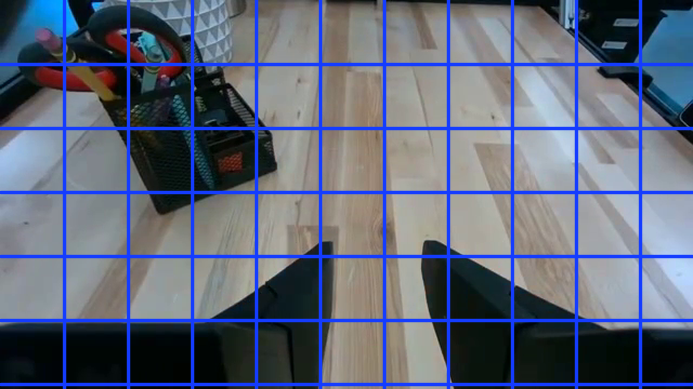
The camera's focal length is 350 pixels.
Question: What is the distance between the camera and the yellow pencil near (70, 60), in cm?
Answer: Roughly 17.5cm.

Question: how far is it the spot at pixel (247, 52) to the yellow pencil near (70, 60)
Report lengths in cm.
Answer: Roughly 34.5cm.

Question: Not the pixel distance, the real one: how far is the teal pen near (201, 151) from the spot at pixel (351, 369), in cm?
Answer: Roughly 18.8cm.

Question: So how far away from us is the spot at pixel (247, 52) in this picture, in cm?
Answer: Roughly 49.2cm.

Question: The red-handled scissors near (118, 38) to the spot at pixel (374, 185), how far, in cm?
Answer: Roughly 20.6cm.

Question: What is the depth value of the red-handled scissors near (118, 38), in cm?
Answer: Roughly 19.2cm.

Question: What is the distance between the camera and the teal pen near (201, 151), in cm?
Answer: Roughly 26.6cm.

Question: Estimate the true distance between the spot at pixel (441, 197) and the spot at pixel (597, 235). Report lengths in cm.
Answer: Roughly 12.3cm.

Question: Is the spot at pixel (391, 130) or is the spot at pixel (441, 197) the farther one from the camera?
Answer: The spot at pixel (391, 130).

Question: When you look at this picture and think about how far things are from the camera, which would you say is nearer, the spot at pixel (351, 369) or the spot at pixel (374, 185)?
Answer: The spot at pixel (351, 369).

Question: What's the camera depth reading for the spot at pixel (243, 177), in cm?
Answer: Roughly 30.3cm.

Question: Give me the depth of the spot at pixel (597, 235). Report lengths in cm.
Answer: Roughly 27.4cm.

